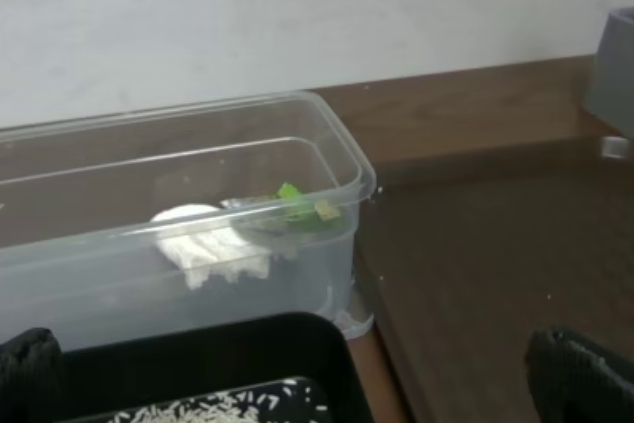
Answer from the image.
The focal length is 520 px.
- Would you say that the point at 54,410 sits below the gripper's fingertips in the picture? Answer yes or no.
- yes
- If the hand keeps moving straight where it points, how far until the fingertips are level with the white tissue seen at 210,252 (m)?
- 0.144 m
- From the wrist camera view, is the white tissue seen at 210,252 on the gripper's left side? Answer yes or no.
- yes
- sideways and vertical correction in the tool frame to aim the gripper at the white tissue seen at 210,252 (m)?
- left by 0.041 m, then down by 0.077 m
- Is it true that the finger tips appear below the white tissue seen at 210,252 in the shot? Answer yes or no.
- yes
